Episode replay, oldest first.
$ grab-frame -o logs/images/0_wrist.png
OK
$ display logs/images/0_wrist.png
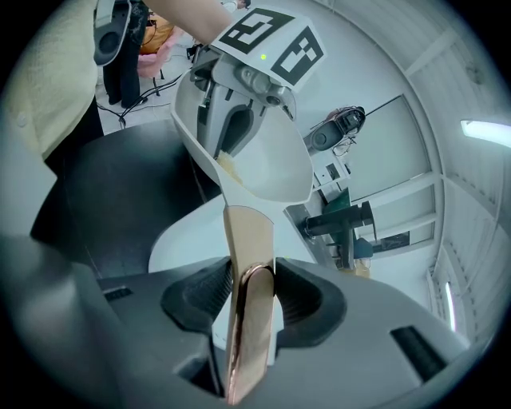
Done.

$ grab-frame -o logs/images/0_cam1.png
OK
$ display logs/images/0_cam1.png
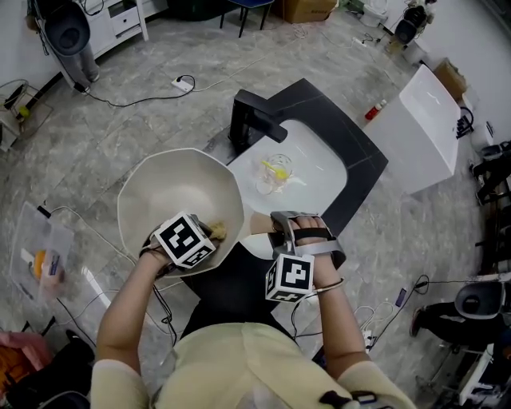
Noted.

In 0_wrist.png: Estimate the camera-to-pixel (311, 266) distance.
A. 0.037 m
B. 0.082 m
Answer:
B
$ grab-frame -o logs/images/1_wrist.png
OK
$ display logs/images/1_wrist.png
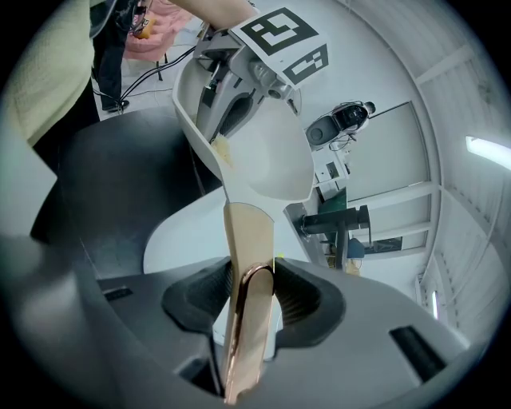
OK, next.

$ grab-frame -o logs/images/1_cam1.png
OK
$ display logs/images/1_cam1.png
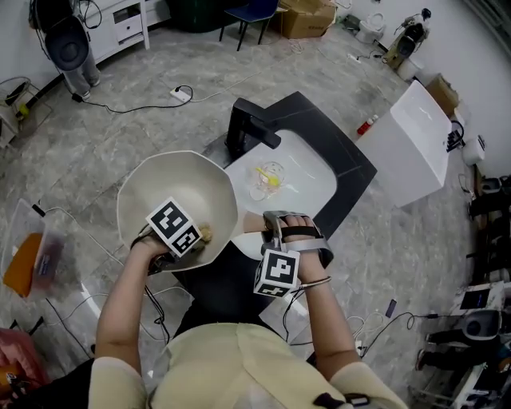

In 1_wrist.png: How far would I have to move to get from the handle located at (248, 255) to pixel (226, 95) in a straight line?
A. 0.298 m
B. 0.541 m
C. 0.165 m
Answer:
C
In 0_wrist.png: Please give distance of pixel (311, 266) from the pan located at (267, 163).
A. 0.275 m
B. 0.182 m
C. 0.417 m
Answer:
A
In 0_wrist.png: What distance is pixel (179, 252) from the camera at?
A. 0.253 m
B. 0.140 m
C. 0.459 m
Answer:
B
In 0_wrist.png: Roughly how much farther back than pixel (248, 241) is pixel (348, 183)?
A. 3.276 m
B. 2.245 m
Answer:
B
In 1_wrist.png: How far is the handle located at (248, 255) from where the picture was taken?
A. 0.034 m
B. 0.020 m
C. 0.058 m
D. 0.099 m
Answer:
D
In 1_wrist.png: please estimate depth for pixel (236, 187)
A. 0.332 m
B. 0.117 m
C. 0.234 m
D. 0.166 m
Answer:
B
